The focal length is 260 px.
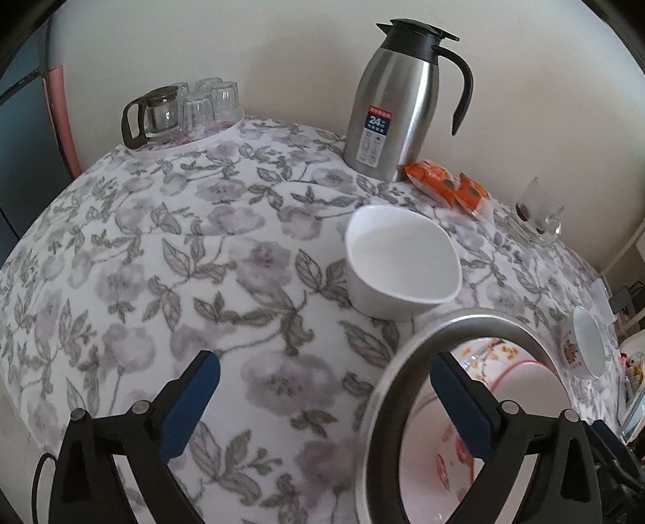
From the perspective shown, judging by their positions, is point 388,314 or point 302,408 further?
point 388,314

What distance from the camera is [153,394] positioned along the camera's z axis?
0.524ft

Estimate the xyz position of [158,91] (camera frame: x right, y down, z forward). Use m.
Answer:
(-0.328, -0.353, 0.350)

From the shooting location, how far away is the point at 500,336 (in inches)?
6.85

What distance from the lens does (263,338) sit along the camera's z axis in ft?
0.691

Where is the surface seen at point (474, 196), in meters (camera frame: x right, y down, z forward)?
(0.247, -0.112, 0.356)

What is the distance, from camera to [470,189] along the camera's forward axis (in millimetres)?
362

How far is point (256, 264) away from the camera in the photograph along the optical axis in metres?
0.257

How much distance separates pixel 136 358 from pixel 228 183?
260mm

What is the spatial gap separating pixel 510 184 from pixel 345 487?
0.620 meters

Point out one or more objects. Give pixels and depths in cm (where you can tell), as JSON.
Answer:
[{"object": "small pot", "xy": [160, 115], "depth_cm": 37.4}, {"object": "plain white bowl", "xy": [402, 261], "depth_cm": 28.1}, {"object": "flower-patterned bowl", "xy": [585, 349]}, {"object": "steel bowl", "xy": [387, 394], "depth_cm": 13.7}, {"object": "steel thermos jug", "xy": [391, 103], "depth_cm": 30.6}]

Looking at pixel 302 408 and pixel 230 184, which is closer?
pixel 302 408

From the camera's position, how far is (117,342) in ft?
0.583

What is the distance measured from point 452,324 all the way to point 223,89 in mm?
546

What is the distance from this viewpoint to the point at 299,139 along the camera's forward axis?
1.487ft

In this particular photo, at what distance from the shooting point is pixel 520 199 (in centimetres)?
35.9

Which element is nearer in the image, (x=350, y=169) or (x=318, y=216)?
(x=318, y=216)

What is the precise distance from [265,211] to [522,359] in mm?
325
